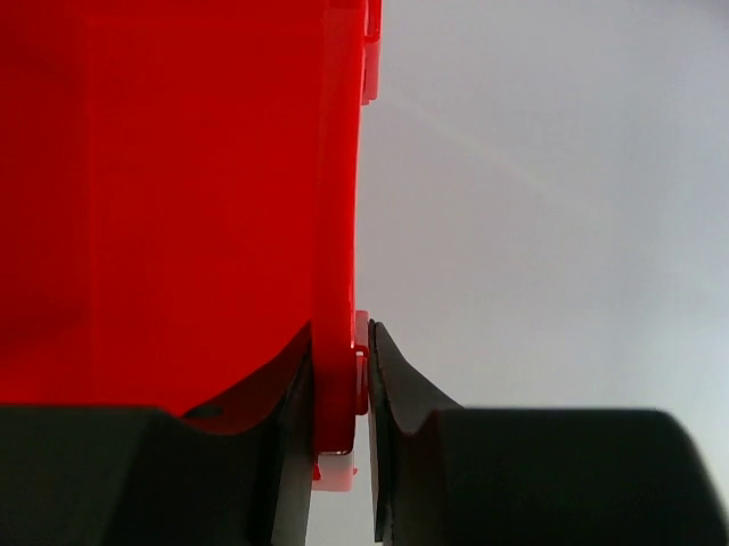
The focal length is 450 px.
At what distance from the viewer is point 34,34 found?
0.16 meters

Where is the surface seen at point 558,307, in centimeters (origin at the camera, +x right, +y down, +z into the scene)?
(19.2, 2.8, 44.0)

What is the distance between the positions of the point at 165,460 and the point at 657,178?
51.6 cm

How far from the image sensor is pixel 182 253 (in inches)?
7.39

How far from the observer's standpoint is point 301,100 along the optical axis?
184 mm

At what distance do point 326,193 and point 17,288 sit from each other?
13.8 cm

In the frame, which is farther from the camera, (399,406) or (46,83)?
(46,83)

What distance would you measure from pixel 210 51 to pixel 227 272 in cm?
9.0

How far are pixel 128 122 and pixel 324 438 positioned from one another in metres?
0.16

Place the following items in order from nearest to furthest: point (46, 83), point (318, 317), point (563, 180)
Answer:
point (318, 317) → point (46, 83) → point (563, 180)

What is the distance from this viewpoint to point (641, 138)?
1.411ft

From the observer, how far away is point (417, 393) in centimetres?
8.6

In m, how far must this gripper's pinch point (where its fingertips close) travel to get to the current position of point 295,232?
0.06

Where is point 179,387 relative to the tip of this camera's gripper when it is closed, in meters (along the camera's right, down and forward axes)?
(-0.072, 0.029, 0.039)

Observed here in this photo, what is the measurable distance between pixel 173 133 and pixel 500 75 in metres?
0.33

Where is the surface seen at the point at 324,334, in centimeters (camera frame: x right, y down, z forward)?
(-1.0, 1.3, 10.6)

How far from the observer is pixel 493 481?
0.03 metres

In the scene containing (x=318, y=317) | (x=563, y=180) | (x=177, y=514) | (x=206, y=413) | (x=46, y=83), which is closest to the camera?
(x=177, y=514)

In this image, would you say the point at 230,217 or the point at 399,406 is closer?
the point at 399,406

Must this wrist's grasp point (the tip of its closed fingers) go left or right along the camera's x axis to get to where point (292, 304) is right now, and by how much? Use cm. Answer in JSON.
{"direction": "left", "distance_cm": 2.5}

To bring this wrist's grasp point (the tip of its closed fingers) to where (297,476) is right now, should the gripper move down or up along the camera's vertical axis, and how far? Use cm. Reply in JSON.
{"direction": "down", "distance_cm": 2.1}

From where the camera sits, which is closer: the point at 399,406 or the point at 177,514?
the point at 177,514

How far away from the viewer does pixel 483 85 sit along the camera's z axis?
412 millimetres

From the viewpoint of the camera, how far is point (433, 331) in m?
0.43

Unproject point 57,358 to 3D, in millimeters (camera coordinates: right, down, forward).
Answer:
(-122, 31, 175)

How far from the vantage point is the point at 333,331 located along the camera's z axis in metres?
0.11

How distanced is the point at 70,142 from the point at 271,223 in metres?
0.09
